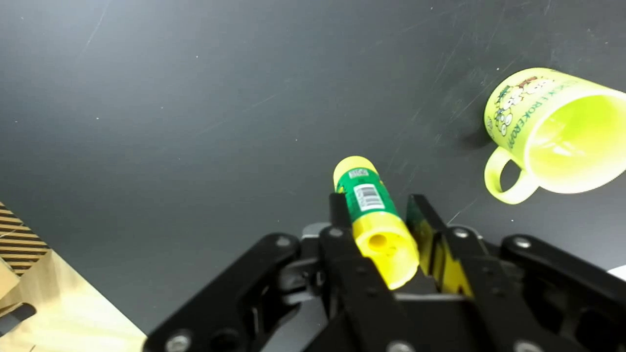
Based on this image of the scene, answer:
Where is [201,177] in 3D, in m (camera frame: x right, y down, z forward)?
(-0.134, -0.001, 0.425)

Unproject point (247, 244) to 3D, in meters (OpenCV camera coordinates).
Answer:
(-0.089, 0.088, 0.469)

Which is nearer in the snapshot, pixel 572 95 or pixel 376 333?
pixel 376 333

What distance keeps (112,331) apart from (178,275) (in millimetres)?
1500

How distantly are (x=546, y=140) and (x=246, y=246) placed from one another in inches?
14.36

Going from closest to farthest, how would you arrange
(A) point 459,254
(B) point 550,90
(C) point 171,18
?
(A) point 459,254 → (B) point 550,90 → (C) point 171,18

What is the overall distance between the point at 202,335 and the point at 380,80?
32.3 cm

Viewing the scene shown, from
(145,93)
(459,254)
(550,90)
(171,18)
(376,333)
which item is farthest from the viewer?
(145,93)

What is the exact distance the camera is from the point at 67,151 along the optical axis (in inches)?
16.43

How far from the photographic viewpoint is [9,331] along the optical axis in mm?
1579

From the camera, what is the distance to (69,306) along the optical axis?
63.00 inches

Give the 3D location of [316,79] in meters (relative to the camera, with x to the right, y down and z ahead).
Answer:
(0.001, -0.099, 0.364)

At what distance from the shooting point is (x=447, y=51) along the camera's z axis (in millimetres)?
345

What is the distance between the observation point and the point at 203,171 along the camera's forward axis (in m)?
0.421

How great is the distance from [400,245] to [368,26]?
25.4cm

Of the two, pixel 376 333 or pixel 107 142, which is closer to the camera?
pixel 376 333

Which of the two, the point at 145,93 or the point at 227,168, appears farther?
the point at 227,168

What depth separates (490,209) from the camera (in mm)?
424

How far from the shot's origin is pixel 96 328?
5.453 ft

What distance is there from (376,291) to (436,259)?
5.4cm

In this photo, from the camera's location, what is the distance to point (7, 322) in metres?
1.515

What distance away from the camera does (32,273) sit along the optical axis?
1509 mm
